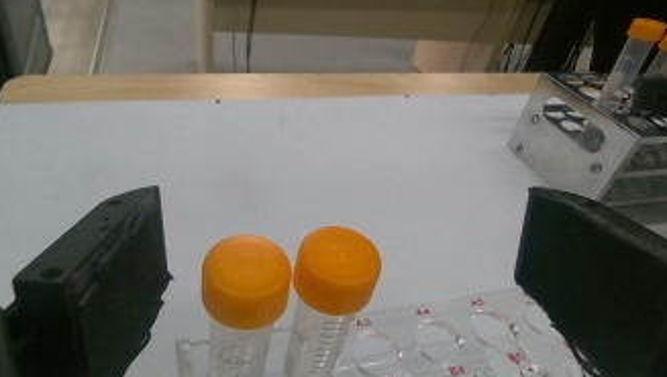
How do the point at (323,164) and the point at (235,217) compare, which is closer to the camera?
point at (235,217)

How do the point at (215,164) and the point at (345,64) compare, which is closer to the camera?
point at (215,164)

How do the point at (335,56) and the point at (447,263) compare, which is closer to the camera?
point at (447,263)

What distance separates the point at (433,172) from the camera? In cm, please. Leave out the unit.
37.6

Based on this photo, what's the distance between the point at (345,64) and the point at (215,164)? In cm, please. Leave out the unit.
211.9

